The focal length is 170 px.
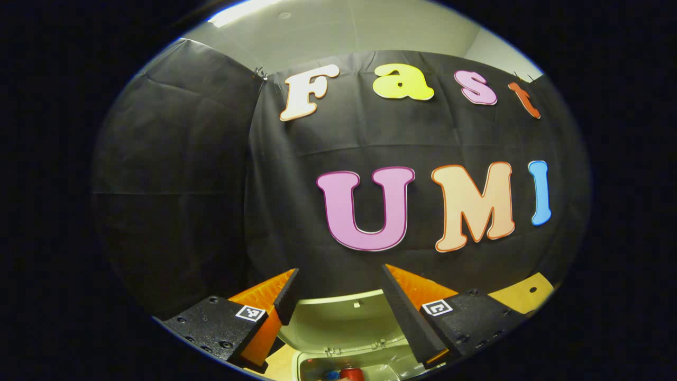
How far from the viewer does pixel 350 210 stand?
51.3 centimetres

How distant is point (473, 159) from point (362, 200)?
1.302 ft

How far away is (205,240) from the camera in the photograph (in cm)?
41.2

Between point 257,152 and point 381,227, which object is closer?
point 381,227

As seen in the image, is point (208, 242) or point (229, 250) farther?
point (229, 250)

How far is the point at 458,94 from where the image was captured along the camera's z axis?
0.399 meters

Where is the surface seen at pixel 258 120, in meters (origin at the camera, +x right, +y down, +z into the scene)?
(-0.355, -0.364, 0.631)

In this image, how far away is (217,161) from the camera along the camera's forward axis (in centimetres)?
48.0

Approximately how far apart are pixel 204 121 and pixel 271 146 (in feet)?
0.976

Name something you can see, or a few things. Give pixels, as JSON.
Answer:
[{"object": "red pop can", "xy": [351, 373]}]

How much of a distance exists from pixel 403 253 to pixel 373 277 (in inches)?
5.75

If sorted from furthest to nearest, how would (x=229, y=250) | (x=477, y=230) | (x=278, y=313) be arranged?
(x=229, y=250) > (x=477, y=230) > (x=278, y=313)

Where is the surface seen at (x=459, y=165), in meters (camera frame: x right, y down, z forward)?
(0.364, -0.092, 0.407)

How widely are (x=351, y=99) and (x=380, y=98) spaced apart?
4.02 inches

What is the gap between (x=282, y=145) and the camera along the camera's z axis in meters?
0.594

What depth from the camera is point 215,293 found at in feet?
1.245

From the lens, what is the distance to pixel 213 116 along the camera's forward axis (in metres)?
0.421

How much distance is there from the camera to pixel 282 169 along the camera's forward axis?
594 mm
